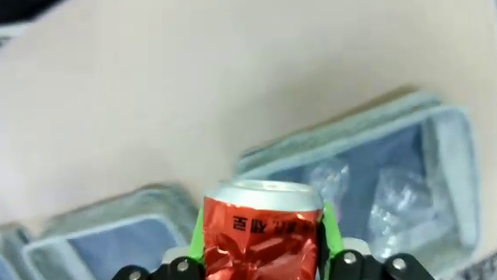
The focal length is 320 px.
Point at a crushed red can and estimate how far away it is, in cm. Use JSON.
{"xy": [260, 223], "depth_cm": 11.0}
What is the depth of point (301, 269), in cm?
11.2
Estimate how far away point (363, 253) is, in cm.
11.2
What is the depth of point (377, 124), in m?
0.323
